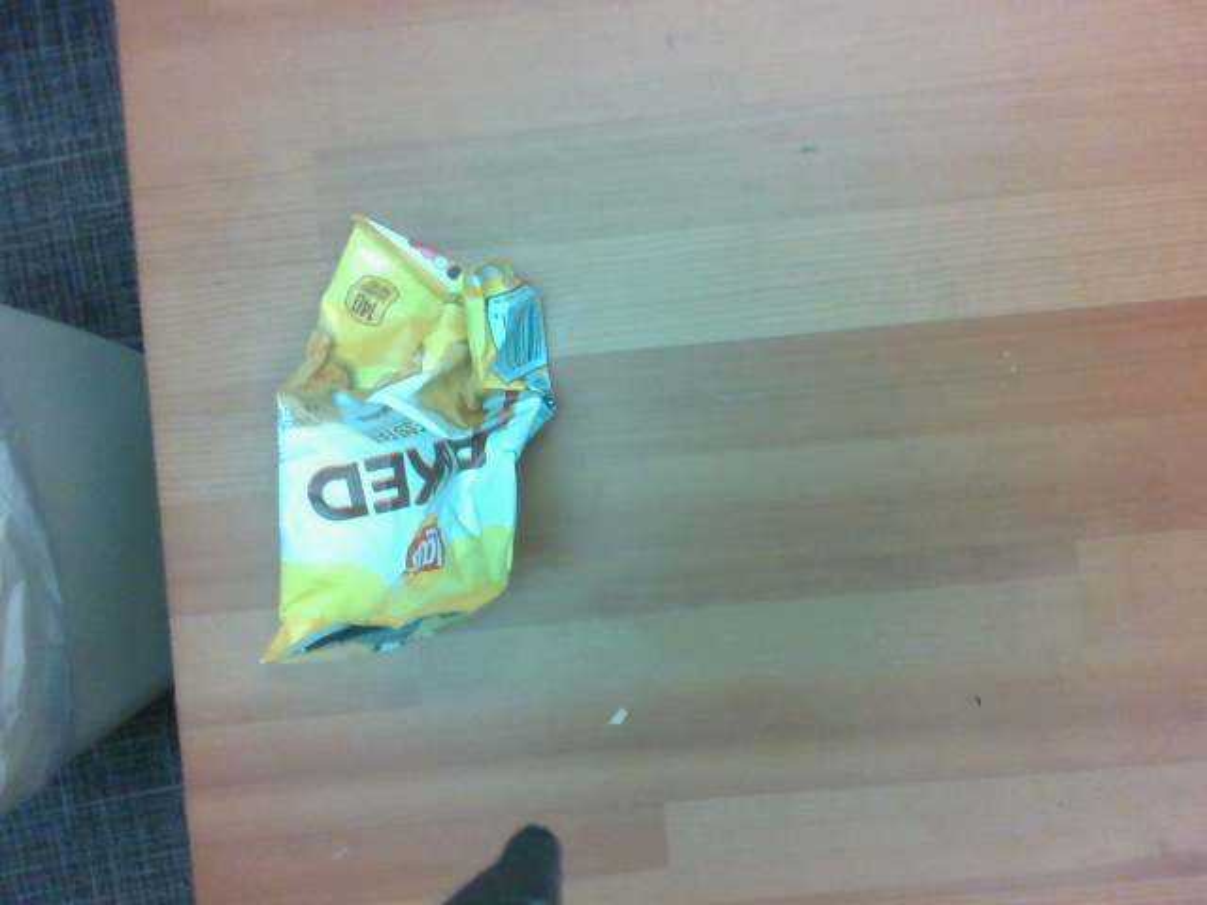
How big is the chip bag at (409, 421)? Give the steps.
Real size ~ 14.7 cm
Edges: (346, 655), (453, 260)
Apparent size = sqrt((453 - 346)**2 + (655 - 260)**2) = 409 px
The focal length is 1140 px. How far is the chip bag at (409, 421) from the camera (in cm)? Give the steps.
Distance from the camera = focal length * real size / apparent size = 1140 * 14.7 / 409 = 41.0 cm
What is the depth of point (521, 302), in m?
0.418
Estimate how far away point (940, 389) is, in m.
0.428
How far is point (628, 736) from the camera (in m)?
0.433
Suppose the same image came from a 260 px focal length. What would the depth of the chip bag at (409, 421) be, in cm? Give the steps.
Distance from the camera = focal length * real size / apparent size = 260 * 14.7 / 409 = 9.3 cm
